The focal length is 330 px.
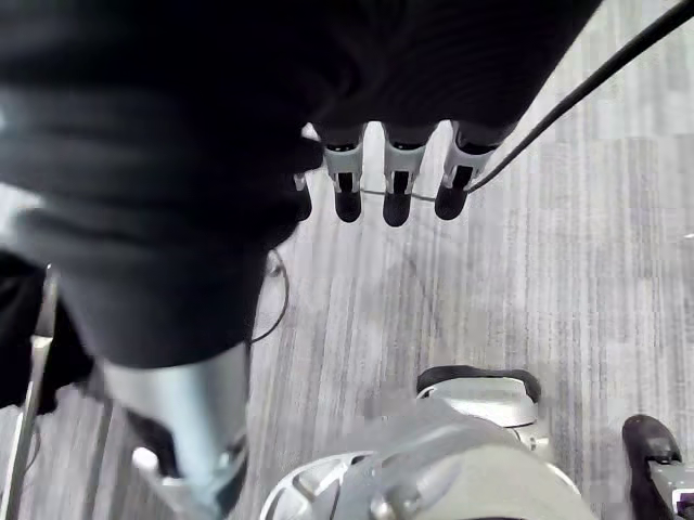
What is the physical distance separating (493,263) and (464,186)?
18.36 inches

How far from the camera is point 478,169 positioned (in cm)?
13.8

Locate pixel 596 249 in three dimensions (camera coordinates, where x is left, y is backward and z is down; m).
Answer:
(-0.416, -0.527, -0.036)

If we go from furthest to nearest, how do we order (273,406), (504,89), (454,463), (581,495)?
(273,406) > (581,495) > (454,463) > (504,89)

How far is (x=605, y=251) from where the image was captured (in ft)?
1.714

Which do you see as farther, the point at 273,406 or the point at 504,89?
the point at 273,406

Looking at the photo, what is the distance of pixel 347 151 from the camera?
13.7cm

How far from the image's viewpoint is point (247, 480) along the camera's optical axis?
2.000 ft

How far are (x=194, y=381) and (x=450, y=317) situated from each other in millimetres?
554

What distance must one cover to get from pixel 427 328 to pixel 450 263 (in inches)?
4.85

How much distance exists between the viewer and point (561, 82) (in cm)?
58.5

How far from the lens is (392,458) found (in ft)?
0.678

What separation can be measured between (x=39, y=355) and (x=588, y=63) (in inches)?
44.21

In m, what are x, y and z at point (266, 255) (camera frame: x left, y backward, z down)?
(0.014, -0.063, -0.003)

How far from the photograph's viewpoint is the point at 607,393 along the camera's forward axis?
1.601 ft

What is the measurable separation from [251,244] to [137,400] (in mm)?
38

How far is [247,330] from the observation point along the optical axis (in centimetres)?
6.7

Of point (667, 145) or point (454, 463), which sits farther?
point (667, 145)

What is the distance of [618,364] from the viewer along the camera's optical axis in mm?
491

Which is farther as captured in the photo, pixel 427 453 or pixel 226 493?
pixel 427 453

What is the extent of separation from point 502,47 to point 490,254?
558 mm

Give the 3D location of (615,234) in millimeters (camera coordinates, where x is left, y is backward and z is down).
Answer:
(-443, -523, -61)

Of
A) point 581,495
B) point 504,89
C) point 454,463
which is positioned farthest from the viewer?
point 581,495
